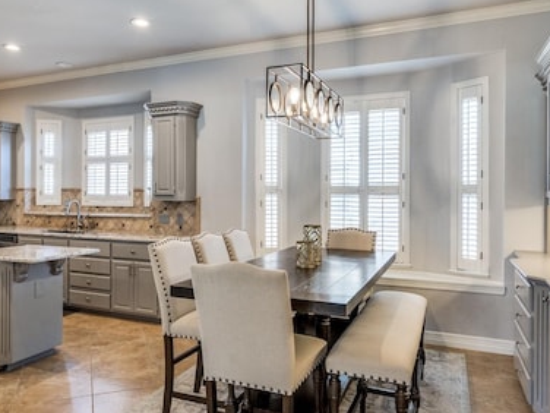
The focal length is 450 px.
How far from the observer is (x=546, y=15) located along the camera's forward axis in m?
3.65

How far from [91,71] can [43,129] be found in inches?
54.1

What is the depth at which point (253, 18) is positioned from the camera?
4.00m

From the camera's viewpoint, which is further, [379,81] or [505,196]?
[379,81]

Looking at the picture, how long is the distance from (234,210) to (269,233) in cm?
48

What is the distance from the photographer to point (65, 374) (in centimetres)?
355

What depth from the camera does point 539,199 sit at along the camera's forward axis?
12.3ft

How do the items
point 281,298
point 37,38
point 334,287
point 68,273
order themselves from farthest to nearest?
point 68,273 → point 37,38 → point 334,287 → point 281,298

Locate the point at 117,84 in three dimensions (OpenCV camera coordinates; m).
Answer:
(-2.00, -1.56, 5.52)

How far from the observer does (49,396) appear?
3179 mm

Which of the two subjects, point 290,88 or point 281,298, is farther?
point 290,88

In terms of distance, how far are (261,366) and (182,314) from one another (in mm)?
1080

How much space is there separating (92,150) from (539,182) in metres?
5.49

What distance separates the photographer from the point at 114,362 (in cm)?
381

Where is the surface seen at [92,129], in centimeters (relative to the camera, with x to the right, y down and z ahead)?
(-265, -112, 634)

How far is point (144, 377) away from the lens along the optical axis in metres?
3.53

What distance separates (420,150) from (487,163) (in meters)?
0.63

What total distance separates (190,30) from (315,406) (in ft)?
11.4

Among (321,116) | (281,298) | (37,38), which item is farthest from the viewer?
(37,38)

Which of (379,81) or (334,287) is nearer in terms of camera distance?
(334,287)

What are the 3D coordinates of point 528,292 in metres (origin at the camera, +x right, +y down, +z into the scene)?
(1.60, 0.53, 2.91)

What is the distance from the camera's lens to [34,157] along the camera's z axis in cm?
629

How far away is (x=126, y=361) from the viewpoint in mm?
3858
